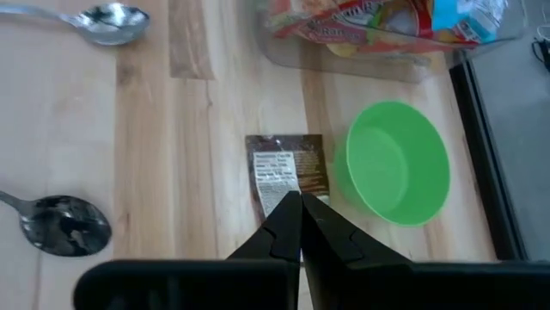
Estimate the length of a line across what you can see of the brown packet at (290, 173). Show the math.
True size ≈ 7.8 cm
Edge pixels: (249, 179), (326, 169)
Apparent size = √((326 − 249)² + (179 − 169)²) = 78 px
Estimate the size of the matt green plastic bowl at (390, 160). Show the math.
True size ≈ 11.0 cm
Edge pixels: (346, 138), (449, 189)
Apparent size = √((449 − 346)² + (189 − 138)²) = 115 px
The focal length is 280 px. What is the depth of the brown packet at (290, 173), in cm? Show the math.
Distance from the camera = focal length × true size ÷ apparent size = 280 × 7.8 ÷ 78 = 28.0 cm
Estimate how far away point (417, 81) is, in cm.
35.3
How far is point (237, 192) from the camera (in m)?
0.25
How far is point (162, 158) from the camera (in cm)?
23.5
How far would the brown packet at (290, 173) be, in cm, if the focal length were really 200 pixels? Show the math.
Distance from the camera = focal length × true size ÷ apparent size = 200 × 7.8 ÷ 78 = 20.0 cm
